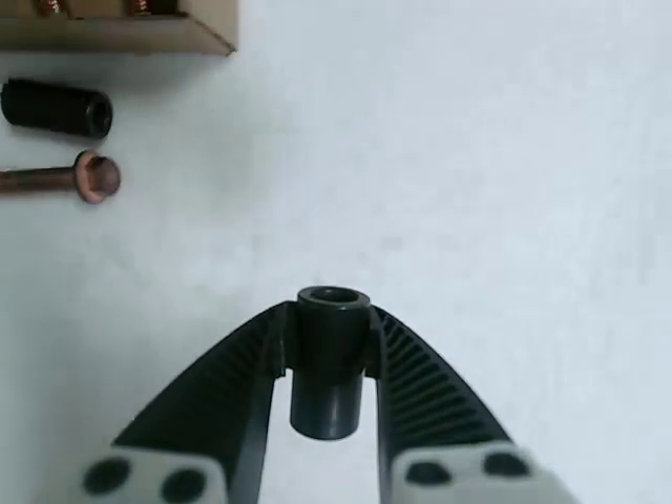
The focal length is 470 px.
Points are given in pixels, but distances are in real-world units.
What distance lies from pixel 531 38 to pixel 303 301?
13.1 cm

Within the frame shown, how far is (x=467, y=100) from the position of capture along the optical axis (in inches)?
7.13

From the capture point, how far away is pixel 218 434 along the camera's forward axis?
82 mm

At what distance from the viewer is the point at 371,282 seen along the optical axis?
0.20m

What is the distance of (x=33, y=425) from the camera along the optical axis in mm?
222

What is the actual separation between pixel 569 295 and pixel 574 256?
17mm

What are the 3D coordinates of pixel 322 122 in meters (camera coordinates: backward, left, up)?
(-0.184, 0.009, 0.051)

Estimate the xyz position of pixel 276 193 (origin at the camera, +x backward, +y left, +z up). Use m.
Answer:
(-0.192, 0.028, 0.024)

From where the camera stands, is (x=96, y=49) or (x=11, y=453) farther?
(x=11, y=453)

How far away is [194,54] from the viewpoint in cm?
17.9

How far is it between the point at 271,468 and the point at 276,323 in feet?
0.45

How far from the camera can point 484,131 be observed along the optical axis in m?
0.18

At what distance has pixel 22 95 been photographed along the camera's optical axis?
6.69 inches

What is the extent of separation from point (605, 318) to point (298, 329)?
0.14 metres

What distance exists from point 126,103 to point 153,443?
5.83 inches

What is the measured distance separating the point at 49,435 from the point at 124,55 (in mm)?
176

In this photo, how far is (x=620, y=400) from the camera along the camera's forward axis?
21.1 cm

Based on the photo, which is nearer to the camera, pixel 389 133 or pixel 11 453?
pixel 389 133

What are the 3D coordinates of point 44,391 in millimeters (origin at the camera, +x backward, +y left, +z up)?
(-217, 138, -64)

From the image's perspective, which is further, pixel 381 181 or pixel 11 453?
pixel 11 453

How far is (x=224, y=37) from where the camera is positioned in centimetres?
16.1
